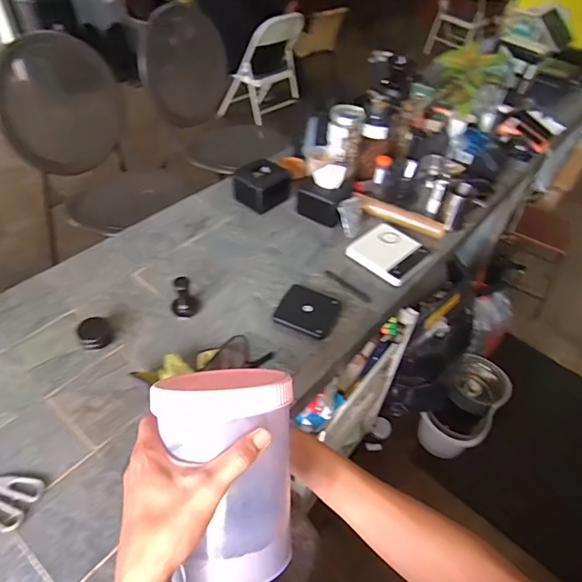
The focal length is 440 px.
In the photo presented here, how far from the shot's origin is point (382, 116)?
1.287 m

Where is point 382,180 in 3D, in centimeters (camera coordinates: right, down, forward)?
(27.3, -32.6, 131.3)

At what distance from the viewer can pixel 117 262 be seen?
1080mm

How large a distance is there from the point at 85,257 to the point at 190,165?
0.944 m

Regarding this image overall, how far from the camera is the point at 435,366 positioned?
1.665m

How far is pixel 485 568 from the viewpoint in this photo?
0.414m

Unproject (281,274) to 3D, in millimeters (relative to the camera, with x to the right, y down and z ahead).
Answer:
(-22, -38, 1075)

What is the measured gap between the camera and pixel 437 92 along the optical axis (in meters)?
1.604

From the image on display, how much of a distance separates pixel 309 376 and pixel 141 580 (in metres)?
0.590

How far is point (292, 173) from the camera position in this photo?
141.9cm

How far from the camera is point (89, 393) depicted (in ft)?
2.708

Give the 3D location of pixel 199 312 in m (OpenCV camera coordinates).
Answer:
(-0.200, 0.048, 0.984)

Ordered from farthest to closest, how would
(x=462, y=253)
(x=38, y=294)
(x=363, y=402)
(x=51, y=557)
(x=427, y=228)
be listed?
(x=462, y=253)
(x=363, y=402)
(x=427, y=228)
(x=38, y=294)
(x=51, y=557)

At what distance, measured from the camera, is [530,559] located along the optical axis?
1597mm

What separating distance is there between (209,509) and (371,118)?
122.0cm

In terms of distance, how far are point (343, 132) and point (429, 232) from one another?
37.4cm

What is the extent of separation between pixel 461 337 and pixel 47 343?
4.864 feet

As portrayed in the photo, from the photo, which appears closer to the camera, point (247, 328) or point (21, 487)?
point (21, 487)

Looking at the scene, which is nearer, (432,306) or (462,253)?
(432,306)

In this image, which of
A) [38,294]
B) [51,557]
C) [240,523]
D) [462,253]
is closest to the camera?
[240,523]

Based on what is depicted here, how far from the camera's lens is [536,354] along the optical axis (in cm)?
233.7

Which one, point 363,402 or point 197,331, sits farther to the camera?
point 363,402

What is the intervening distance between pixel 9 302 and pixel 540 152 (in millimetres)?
1809
